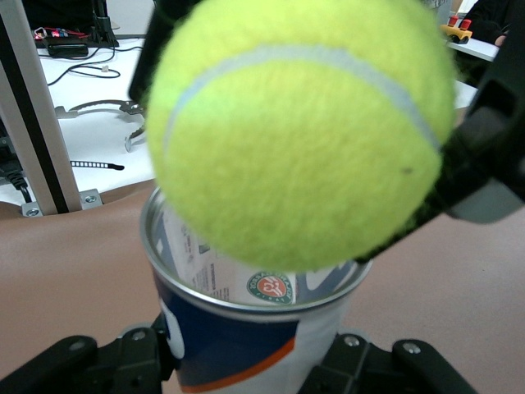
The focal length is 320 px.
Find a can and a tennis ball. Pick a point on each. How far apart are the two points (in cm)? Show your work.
Can: at (250, 328), depth ≈ 8.4 cm
Tennis ball: at (299, 119), depth ≈ 5.9 cm
Gap in the image plane ≈ 5.0 cm
Depth gap = 8.4 - 5.9 = 2.5 cm
Straight-line distance = sqrt(gap in the image plane^2 + depth gap^2) = sqrt(5.0^2 + 2.5^2) = 5.6 cm
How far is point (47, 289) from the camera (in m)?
0.29
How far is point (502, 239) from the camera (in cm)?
44.3
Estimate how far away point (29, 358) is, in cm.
24.3
